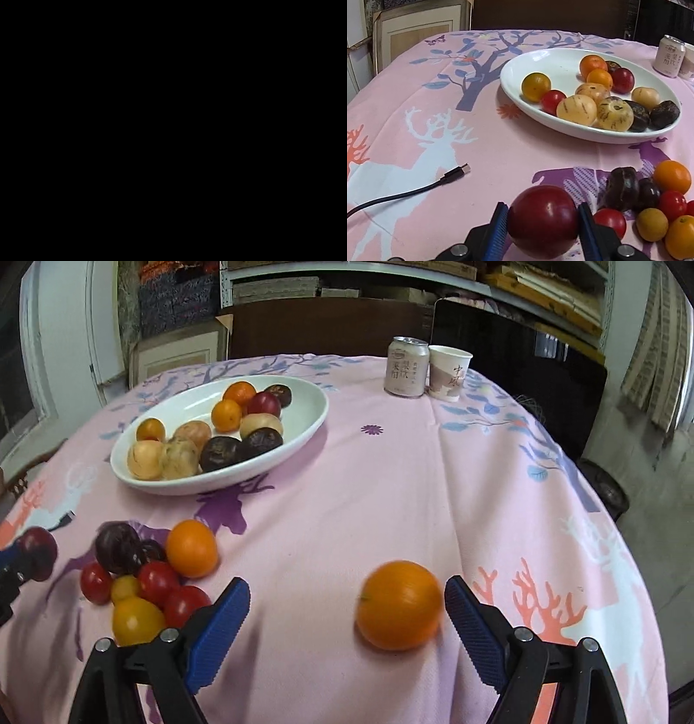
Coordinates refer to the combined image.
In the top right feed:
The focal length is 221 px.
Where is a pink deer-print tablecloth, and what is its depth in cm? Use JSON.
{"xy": [419, 169], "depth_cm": 19.1}
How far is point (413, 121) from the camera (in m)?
0.24
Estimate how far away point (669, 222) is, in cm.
15.4
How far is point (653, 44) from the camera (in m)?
0.97
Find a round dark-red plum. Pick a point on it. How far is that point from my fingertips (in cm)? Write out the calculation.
Where the fingertips would meet: pixel (541, 213), depth ≈ 13.1 cm
Round dark-red plum: pixel (543, 221), depth ≈ 10.1 cm
Forward = object depth - fingertip depth = 10.1 - 13.1 = -3.0 cm
Right of the fingertips ≈ 0.1 cm
Down from the fingertips ≈ -0.3 cm
Straight-line distance = √(forward² + right² + down²) = √((-3.0)² + 0.1² + (-0.3)²) = 3.0 cm
